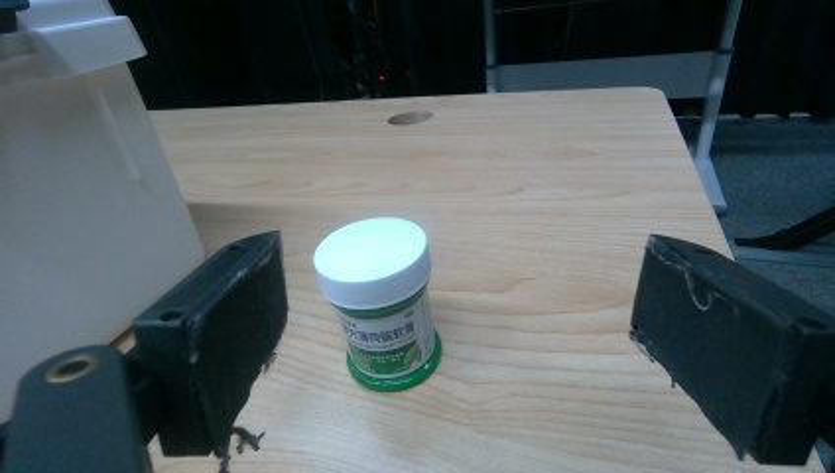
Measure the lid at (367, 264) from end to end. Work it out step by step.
Real size ~ 3.7 cm
Opposite edges: (318, 274), (428, 252)
Size in pixels = sqrt((428 - 318)**2 + (274 - 252)**2) = 112 px
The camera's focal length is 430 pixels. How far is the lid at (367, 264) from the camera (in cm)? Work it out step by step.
Distance = focal length * real size / size in pixels = 430 * 3.7 / 112 = 14.2 cm
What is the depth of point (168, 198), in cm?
22.4
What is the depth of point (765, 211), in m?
1.436
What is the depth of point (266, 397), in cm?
16.8
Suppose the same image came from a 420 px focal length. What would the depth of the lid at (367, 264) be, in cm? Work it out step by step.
Distance = focal length * real size / size in pixels = 420 * 3.7 / 112 = 13.9 cm
